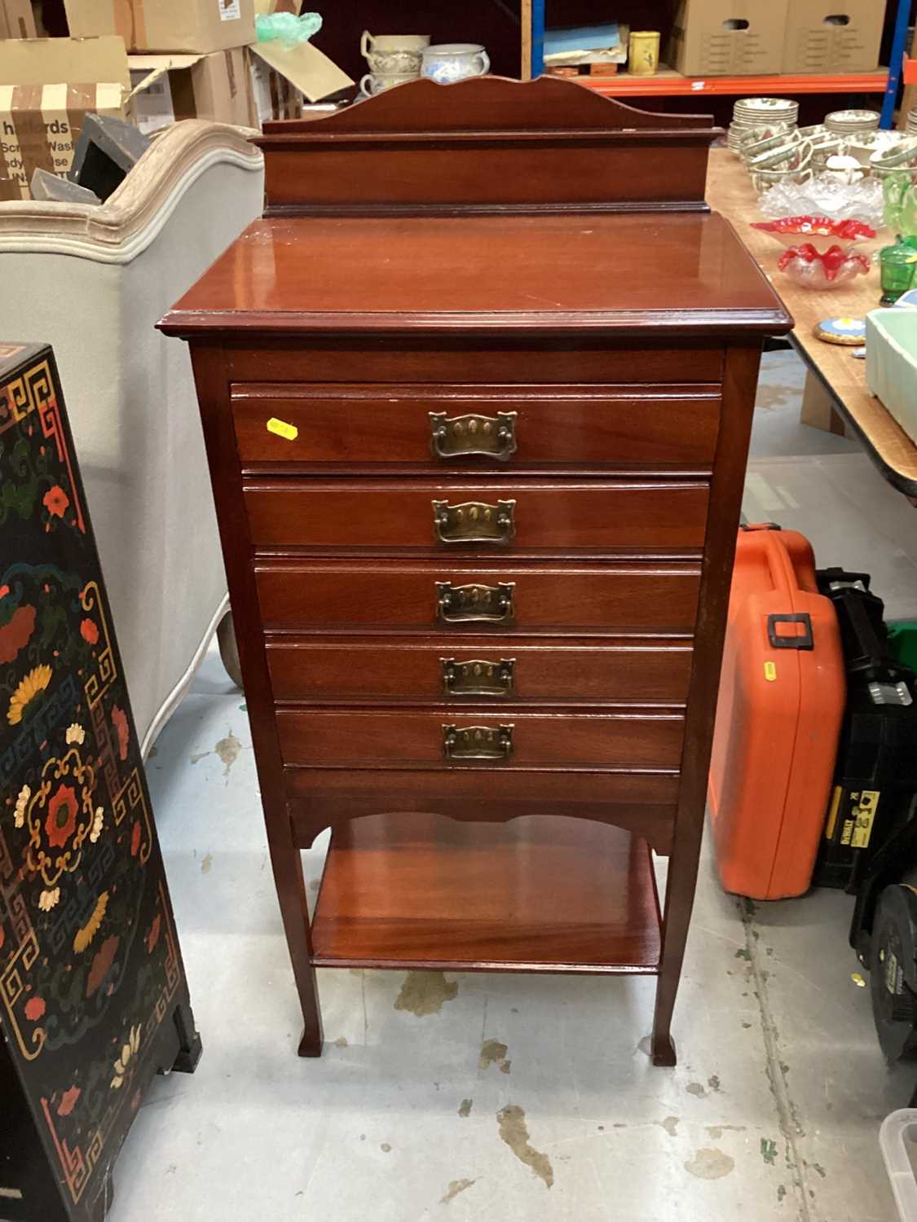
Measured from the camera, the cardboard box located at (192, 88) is 9.2 feet away.
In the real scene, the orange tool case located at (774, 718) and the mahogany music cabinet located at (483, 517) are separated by 2.1 feet, point to point.
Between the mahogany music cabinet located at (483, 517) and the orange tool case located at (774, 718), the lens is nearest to the mahogany music cabinet.
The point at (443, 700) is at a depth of 5.1 feet.
